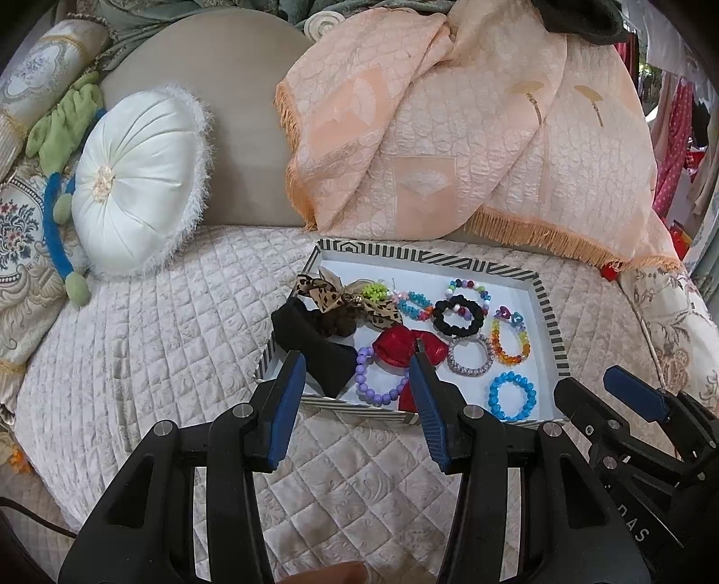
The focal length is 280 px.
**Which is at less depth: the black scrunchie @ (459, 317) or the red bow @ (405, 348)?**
The red bow.

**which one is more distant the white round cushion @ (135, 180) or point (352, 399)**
the white round cushion @ (135, 180)

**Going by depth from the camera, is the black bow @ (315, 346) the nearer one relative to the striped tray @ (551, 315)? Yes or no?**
Yes

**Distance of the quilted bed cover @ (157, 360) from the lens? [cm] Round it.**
About 29 centimetres.

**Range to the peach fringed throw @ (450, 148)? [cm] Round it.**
I'd say 35 centimetres.

